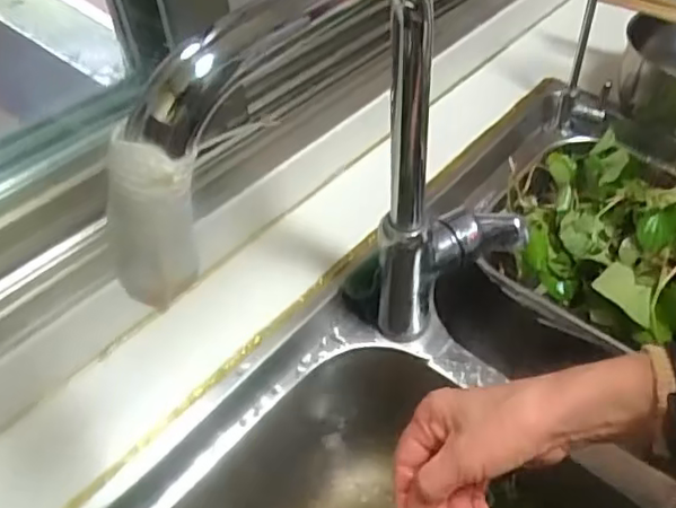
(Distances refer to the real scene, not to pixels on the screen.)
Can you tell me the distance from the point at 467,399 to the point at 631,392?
10.1cm

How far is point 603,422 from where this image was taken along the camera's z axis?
0.397 metres

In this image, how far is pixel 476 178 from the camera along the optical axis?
68.5cm

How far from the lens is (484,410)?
0.417 metres

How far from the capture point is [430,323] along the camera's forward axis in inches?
22.75

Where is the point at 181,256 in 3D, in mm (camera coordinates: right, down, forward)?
(-56, 0, 277)

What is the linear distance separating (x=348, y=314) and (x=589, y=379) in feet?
0.796

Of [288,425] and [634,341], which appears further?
[288,425]

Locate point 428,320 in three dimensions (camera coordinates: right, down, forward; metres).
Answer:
(0.078, 0.055, 0.578)

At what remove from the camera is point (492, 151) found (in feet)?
2.317

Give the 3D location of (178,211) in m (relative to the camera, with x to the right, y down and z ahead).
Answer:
(-0.055, -0.016, 0.264)

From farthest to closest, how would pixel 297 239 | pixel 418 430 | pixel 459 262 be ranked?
pixel 297 239 > pixel 459 262 > pixel 418 430

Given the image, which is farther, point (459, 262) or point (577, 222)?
point (577, 222)

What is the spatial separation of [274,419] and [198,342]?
0.298ft

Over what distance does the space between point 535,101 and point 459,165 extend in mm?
154

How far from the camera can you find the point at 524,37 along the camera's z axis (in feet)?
2.659

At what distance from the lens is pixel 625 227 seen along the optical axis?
2.082 ft

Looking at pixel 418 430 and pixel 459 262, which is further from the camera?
pixel 459 262

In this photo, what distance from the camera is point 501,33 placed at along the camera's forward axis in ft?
2.567

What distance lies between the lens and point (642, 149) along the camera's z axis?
2.316ft

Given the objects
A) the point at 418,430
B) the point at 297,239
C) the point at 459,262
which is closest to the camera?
the point at 418,430

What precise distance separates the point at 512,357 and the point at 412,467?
1.231ft

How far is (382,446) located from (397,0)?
429 millimetres
